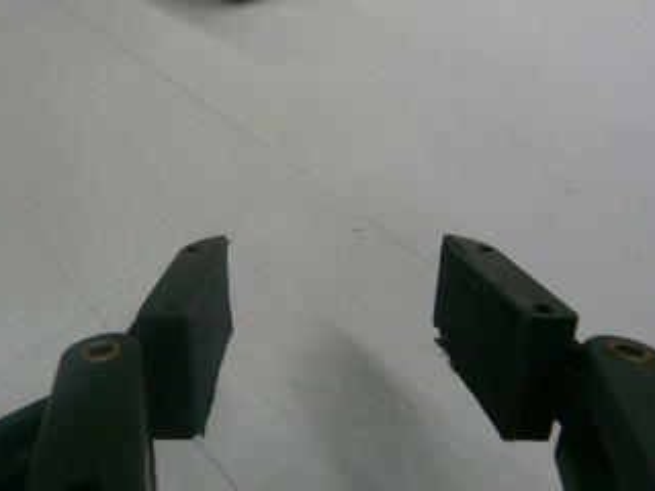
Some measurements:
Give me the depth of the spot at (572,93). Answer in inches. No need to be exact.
9
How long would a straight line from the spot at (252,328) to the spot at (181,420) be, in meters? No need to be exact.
0.07
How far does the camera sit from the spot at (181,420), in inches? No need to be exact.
3
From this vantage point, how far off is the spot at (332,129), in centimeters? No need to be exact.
20
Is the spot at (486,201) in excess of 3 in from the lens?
Yes.
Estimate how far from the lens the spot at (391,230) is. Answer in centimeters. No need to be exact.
17
